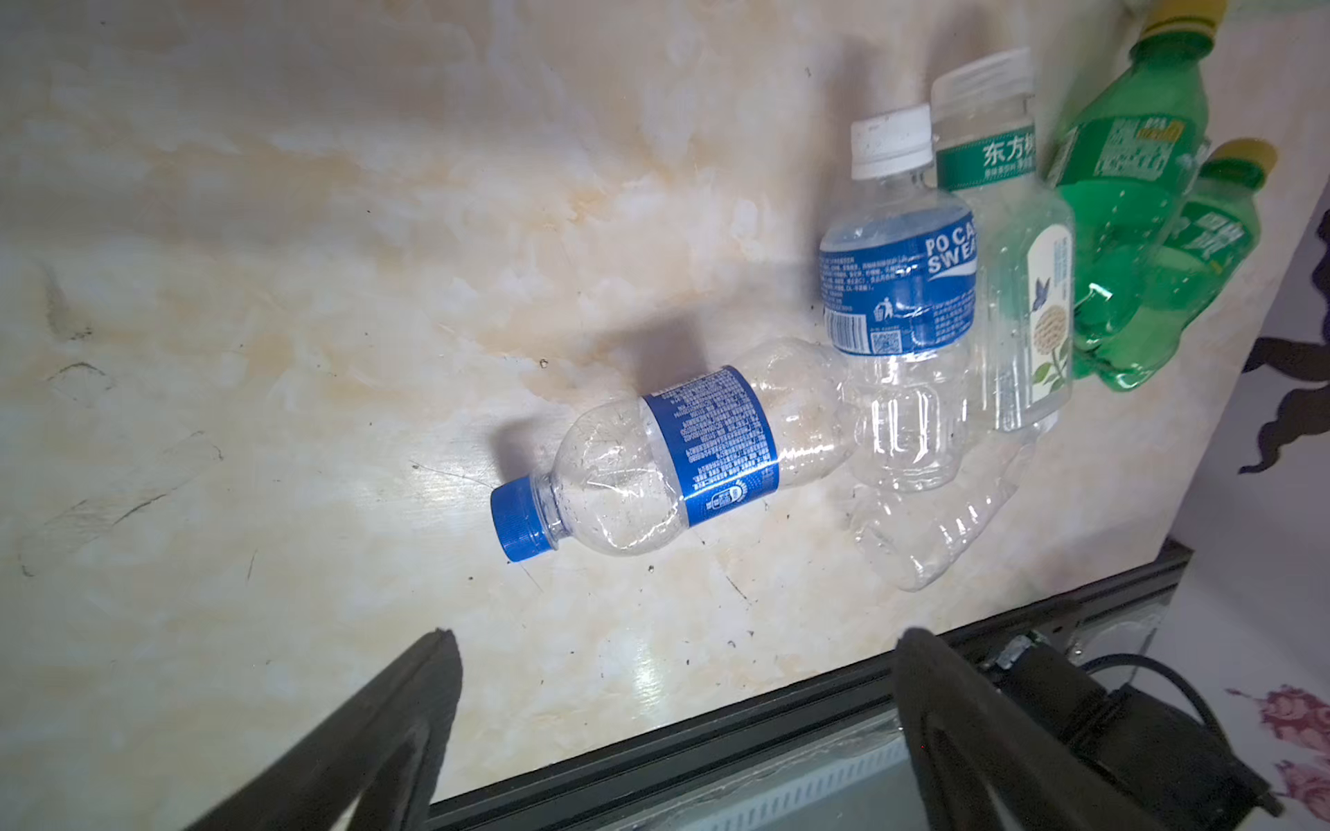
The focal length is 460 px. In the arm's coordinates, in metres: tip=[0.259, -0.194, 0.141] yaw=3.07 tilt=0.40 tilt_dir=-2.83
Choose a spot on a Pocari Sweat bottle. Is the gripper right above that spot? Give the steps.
Pocari Sweat bottle: pixel (896, 288)
Spot straight below the gripper: (578, 463)
Error right in the image ~ 0.131 m
Error up in the image ~ 0.057 m
Image right, in the arm's axes = (cos(yaw), sin(yaw)) = (cos(3.07), sin(3.07)) = (-0.997, 0.072)
Image up, in the arm's axes = (-sin(yaw), cos(yaw)) = (-0.072, -0.997)
Move = error right * image right + error up * image up = 0.131 * (-0.997, 0.072) + 0.057 * (-0.072, -0.997) = (-0.135, -0.047) m
Goal = tip + move = (0.259, -0.194) + (-0.135, -0.047) = (0.124, -0.241) m
Distance to move = sqrt((-0.135)**2 + (-0.047)**2) = 0.143 m
Lined up (within 0.02 m)? 0.143 >= 0.02, so no
